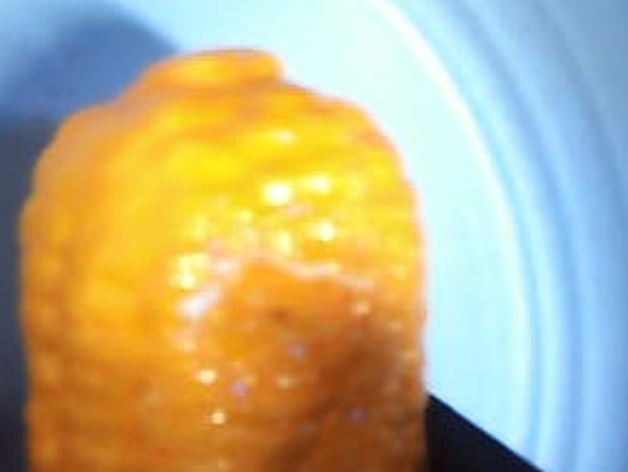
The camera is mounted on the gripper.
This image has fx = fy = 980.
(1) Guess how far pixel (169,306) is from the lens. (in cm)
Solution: about 9.5 cm
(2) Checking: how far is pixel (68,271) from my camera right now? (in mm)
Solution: about 99 mm
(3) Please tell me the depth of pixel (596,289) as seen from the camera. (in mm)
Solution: about 183 mm
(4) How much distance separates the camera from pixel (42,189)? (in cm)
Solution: about 10.6 cm
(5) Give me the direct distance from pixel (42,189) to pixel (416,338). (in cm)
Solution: about 4.4 cm
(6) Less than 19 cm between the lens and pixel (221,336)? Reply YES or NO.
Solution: YES
